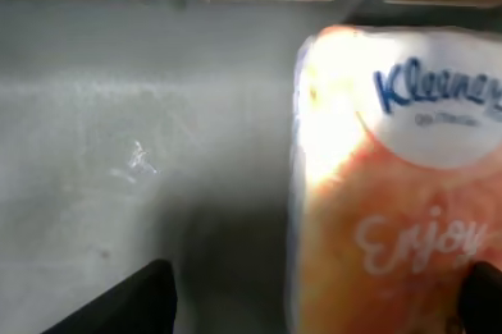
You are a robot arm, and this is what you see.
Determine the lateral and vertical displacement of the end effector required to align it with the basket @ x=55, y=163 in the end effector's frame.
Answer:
5.8 cm to the left; 2.6 cm up.
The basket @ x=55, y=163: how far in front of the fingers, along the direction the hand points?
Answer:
~1.1 cm.
